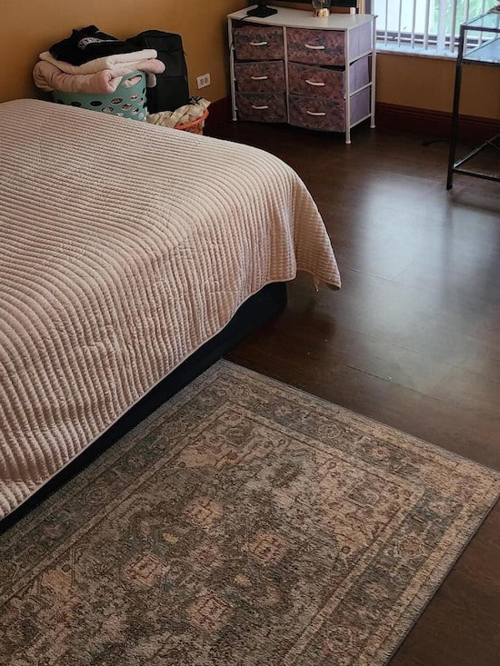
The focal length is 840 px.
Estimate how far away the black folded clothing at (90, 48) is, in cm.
359.8
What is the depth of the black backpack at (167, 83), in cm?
392.2
